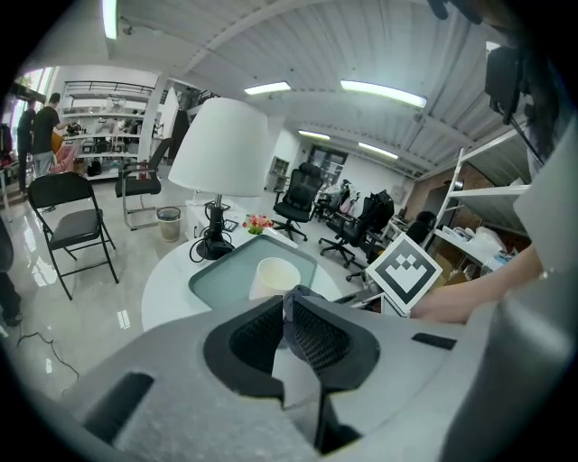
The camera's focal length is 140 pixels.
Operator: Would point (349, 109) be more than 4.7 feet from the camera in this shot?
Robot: yes
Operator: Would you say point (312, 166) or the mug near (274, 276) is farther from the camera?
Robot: point (312, 166)
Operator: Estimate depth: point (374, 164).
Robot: ~12.4 feet
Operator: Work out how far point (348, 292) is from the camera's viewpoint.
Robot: ~4.4 feet
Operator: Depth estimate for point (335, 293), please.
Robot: ~1.2 feet
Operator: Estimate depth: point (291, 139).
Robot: ~14.2 feet
